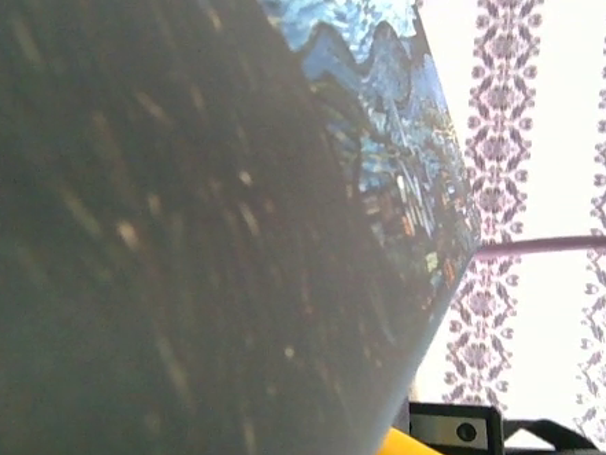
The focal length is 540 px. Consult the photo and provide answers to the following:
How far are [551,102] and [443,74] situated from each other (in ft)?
0.40

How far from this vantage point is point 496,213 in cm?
64.5

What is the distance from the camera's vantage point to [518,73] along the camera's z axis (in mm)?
649

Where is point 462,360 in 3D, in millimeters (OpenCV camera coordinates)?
(181, 152, 642)

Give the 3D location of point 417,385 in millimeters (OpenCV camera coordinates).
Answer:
(131, 184, 650)

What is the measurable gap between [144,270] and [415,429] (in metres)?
0.16

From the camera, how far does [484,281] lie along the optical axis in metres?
0.64

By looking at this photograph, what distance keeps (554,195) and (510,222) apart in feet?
0.18

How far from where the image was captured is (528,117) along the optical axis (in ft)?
2.12

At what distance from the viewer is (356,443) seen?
0.07m

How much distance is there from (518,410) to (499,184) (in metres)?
0.25

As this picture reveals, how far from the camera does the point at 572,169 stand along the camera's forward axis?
63.4cm

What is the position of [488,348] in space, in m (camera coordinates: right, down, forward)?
(0.208, 0.137, 0.639)

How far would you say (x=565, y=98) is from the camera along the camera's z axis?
638 millimetres

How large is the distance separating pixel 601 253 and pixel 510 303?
10.8cm

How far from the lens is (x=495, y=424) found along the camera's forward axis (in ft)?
0.60

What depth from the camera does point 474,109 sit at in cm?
65.5

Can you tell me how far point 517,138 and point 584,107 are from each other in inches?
2.99
